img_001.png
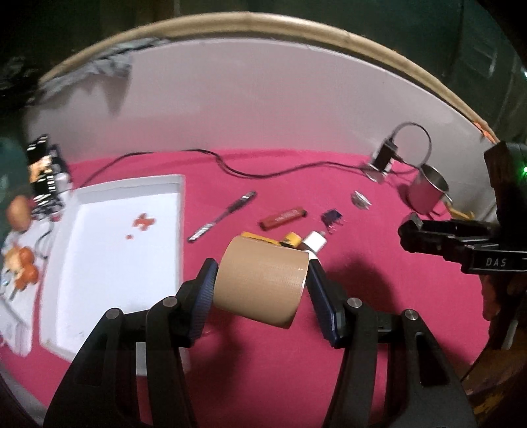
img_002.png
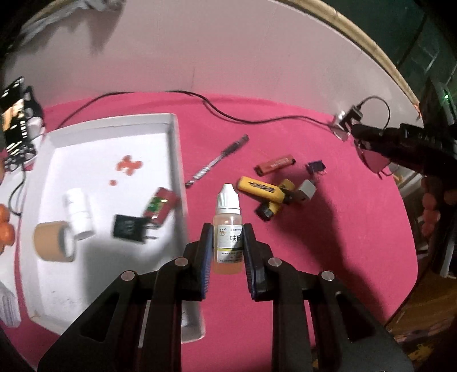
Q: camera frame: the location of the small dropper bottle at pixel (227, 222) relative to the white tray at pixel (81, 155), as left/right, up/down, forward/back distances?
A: right 244 mm, down 76 mm, back 109 mm
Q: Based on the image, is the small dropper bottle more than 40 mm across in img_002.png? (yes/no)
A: no
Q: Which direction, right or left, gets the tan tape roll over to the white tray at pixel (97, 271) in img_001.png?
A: left
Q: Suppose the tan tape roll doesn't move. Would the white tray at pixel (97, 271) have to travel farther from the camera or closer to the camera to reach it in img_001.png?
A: closer
